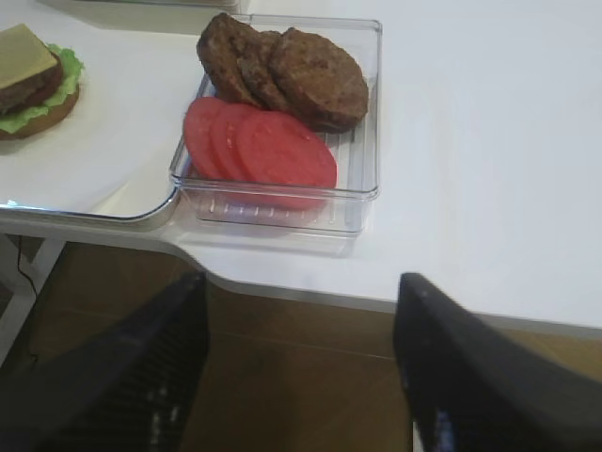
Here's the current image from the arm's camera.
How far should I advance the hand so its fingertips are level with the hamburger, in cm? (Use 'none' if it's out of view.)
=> 26.6
